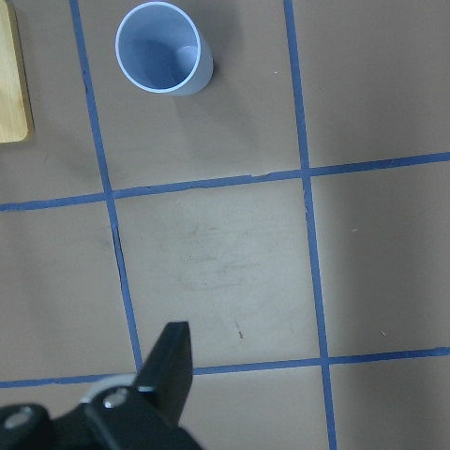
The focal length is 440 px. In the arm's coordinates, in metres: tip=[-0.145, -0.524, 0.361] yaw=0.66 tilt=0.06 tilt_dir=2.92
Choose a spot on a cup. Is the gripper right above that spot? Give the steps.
Cup: pixel (162, 51)
Going straight down, the gripper lands at: (318, 208)
Offset right in the picture ≈ -0.167 m
Offset up in the picture ≈ 0.174 m
Picture right, in the arm's axes = (cos(yaw), sin(yaw)) = (cos(0.66), sin(0.66)) = (0.790, 0.613)
Picture up, in the arm's axes = (-sin(yaw), cos(yaw)) = (-0.613, 0.790)
Move = offset right × picture right + offset up × picture up = -0.167 × (0.790, 0.613) + 0.174 × (-0.613, 0.790) = (-0.239, 0.035) m
New position = tip + move = (-0.145, -0.524) + (-0.239, 0.035) = (-0.384, -0.489) m
Distance to move = √((-0.239)² + 0.035²) = 0.242 m
Lined up (within 0.02 m)? 0.242 ≥ 0.02, so no
